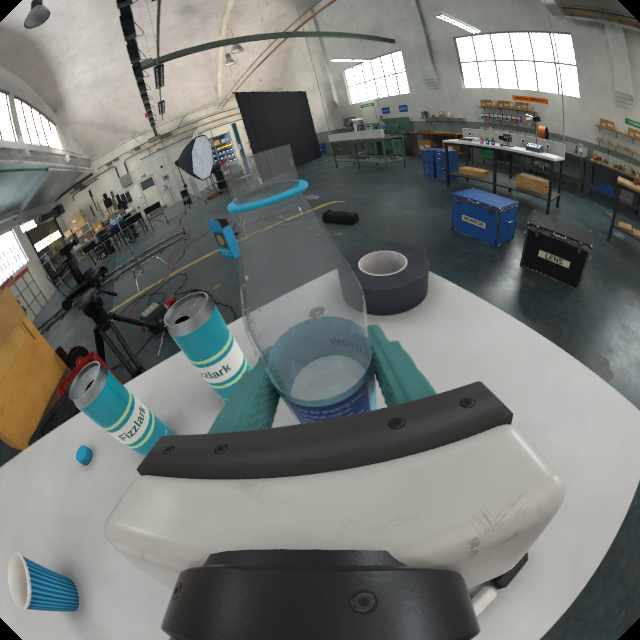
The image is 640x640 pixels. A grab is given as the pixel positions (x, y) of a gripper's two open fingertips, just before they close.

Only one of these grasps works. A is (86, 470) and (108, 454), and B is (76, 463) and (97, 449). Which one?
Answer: B

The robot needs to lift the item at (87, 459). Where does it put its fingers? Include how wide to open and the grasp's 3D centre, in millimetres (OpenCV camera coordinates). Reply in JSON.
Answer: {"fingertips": [[80, 469], [92, 443]], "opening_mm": 54, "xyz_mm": [-387, 227, 272]}

